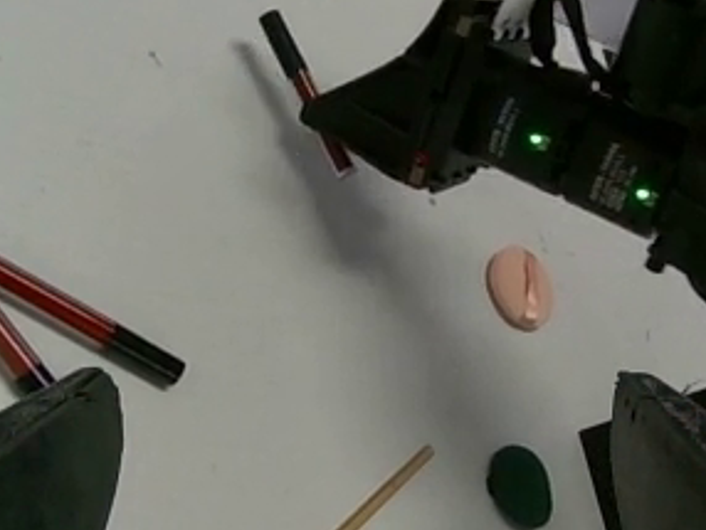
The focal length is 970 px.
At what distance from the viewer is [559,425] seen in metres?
0.64

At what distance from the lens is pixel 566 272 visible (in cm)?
71.4

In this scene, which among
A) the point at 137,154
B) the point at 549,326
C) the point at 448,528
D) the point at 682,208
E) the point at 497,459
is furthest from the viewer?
the point at 549,326

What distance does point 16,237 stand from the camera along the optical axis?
438 millimetres

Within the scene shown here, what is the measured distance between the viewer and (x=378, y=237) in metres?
0.59

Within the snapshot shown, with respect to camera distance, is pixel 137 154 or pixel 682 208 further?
pixel 137 154

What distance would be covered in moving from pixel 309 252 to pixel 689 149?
0.22 metres

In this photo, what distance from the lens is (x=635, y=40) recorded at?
42.7 centimetres

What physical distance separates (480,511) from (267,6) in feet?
1.09

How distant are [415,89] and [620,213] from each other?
0.12 metres

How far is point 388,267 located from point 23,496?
0.48 metres

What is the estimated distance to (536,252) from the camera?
69.9 cm

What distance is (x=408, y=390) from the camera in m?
0.56

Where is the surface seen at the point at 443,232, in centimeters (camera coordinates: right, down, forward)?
(6.0, -2.1, 63.7)

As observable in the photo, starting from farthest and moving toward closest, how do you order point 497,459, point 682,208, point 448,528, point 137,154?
point 497,459 > point 448,528 > point 137,154 > point 682,208

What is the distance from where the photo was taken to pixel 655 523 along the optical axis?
0.12m

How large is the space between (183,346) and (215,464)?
0.06m

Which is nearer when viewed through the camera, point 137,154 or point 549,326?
point 137,154

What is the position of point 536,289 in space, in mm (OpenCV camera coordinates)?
(127, 17, 660)

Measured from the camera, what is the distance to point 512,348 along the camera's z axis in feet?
2.09

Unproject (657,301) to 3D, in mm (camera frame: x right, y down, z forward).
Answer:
(251, 31, 784)

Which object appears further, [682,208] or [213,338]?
[213,338]

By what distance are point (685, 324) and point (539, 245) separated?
18.6 centimetres
